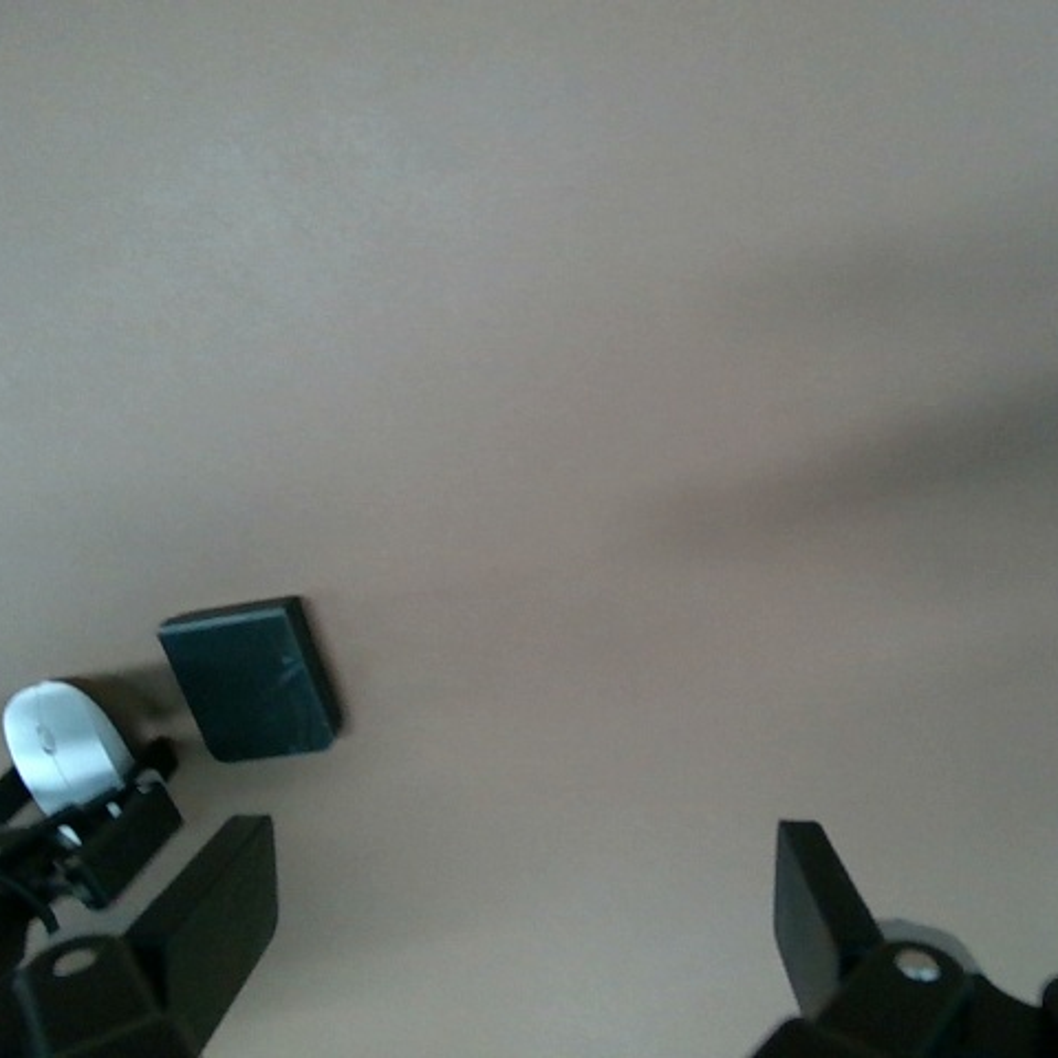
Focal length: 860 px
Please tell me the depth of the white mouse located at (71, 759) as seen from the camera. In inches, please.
16.8 inches

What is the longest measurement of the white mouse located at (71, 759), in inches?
2.5 inches

